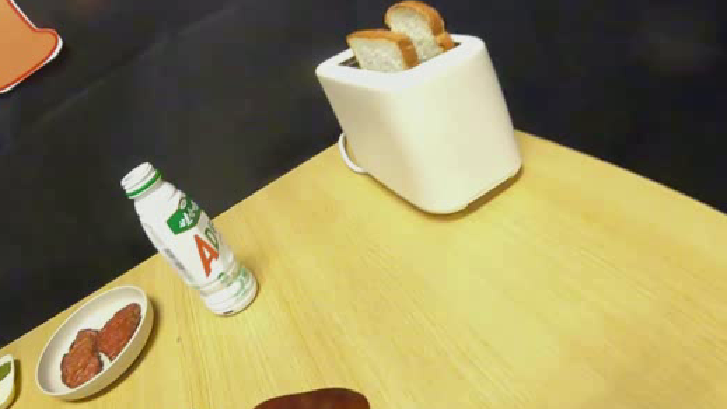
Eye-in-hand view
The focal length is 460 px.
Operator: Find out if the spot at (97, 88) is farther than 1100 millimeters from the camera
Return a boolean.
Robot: false
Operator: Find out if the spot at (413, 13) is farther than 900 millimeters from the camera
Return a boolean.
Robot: false
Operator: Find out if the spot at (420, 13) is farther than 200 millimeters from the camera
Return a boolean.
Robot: true
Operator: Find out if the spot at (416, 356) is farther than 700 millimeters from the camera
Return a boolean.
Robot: false
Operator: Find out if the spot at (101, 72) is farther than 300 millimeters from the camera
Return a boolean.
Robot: true
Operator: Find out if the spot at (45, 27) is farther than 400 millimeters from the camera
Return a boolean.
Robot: true
